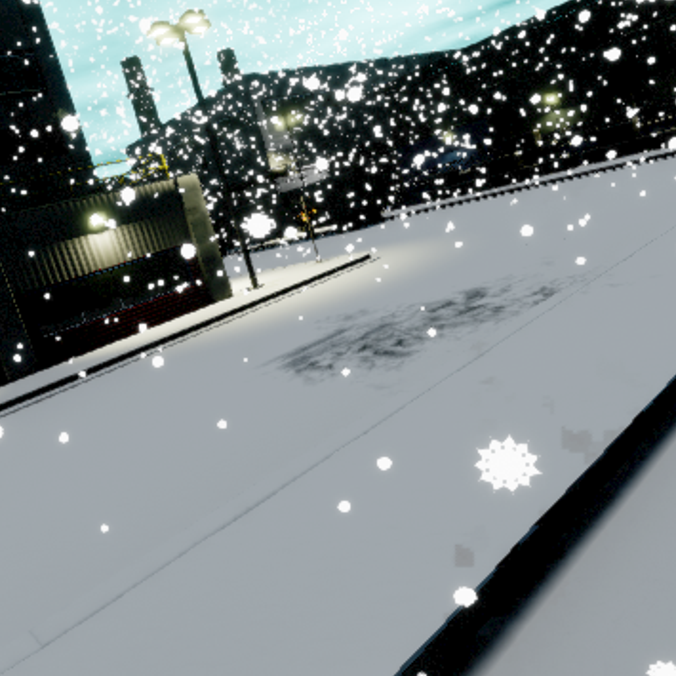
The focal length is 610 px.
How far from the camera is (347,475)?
615cm

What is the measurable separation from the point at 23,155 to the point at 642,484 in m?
27.7

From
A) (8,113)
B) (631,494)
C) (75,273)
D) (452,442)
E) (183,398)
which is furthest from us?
(8,113)

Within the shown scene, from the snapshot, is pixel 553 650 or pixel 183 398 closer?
pixel 553 650

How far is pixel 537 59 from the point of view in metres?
47.8

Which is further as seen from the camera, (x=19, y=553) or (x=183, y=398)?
(x=183, y=398)

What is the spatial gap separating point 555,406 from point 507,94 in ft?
132

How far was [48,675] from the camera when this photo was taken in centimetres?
414

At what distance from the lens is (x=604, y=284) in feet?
35.3

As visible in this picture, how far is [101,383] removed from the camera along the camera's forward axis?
1506 centimetres

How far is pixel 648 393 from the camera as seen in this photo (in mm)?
6357

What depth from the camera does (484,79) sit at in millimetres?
51358

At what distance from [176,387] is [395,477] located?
25.8ft

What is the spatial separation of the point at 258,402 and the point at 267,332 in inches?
232

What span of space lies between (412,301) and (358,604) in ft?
36.3

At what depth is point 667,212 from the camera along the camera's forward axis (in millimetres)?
17326

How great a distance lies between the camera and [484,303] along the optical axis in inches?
502

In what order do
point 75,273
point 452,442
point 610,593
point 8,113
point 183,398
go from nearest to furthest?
point 610,593 < point 452,442 < point 183,398 < point 75,273 < point 8,113

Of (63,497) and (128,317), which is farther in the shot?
(128,317)

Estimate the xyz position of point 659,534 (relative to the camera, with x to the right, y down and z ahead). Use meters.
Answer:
(2.42, 1.50, 5.03)

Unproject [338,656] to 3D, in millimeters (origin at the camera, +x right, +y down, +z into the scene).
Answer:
(-19, 1957, 3786)

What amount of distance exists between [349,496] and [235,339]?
426 inches

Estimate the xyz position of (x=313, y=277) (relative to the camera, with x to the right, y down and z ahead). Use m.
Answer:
(-1.01, -2.23, 22.38)
